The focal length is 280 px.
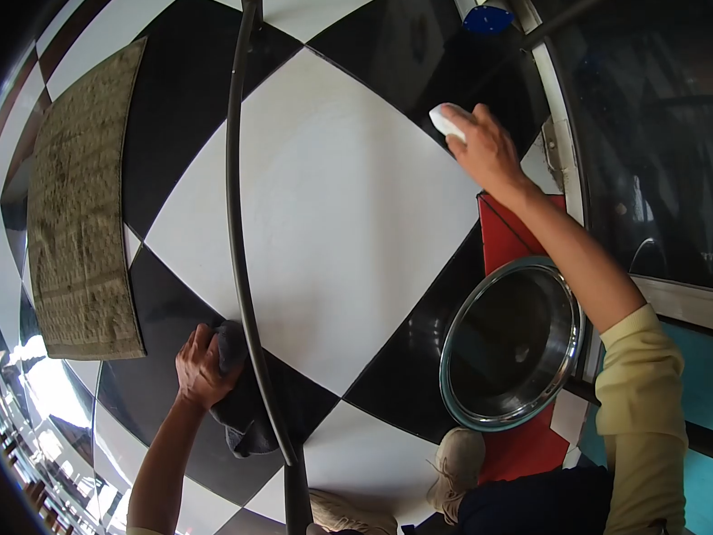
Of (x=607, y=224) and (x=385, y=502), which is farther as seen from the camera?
(x=385, y=502)

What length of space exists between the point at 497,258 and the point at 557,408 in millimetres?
423

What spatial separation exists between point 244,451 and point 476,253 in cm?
51.2

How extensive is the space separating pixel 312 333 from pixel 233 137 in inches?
10.83

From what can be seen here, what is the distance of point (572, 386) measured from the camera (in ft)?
1.214

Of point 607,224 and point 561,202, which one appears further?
point 561,202

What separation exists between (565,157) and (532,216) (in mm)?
282

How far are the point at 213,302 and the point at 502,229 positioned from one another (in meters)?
0.460

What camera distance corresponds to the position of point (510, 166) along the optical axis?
0.911 feet

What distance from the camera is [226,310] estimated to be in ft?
1.233

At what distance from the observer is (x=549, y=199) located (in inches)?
10.53

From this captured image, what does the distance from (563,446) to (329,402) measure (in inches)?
26.77

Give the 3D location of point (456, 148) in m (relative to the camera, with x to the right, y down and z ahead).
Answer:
(0.125, -0.154, 0.321)

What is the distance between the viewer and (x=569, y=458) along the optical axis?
1.690 feet

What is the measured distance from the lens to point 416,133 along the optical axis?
37.3cm

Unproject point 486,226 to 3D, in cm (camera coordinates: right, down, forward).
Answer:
(20.4, -6.5, 40.5)

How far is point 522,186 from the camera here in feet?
0.888

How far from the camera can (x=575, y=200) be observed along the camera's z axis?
15.31 inches

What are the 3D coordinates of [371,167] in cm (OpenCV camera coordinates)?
(1.8, -13.8, 37.1)

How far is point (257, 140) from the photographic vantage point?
0.358 m
